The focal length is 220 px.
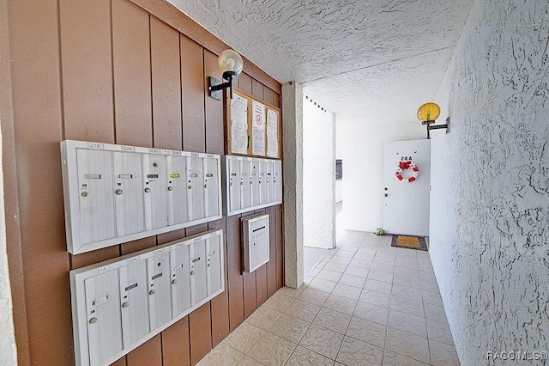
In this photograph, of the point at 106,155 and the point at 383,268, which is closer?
the point at 106,155

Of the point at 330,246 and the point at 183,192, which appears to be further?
the point at 330,246

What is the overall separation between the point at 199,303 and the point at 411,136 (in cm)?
456

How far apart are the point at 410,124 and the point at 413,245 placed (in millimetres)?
2278

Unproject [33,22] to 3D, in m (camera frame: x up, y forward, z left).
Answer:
(0.57, 0.77, 0.86)

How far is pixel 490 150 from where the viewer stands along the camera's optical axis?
95cm

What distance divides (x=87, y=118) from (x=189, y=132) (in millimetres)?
501

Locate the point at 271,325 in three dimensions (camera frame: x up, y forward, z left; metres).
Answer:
(-1.14, 1.75, 0.02)

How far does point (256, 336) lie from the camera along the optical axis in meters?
1.63

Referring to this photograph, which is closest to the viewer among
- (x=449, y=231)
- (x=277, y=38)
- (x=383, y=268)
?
(x=277, y=38)

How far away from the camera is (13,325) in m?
0.69

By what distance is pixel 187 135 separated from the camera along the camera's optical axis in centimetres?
133

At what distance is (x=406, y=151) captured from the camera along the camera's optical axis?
4.08 metres

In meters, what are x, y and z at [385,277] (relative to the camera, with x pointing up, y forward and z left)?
(-1.10, 2.55, -1.30)

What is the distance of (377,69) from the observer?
1.98 meters

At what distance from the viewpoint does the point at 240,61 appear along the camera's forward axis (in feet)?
4.42

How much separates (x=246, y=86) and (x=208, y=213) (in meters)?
1.10

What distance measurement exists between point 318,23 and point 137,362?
2116 mm

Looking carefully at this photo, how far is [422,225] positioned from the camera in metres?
3.98

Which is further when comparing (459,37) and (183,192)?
(459,37)

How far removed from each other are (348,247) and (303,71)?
2869mm

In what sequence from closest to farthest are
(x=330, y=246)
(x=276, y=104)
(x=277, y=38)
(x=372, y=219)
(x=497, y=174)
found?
(x=497, y=174), (x=277, y=38), (x=276, y=104), (x=330, y=246), (x=372, y=219)

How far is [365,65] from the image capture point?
1909mm
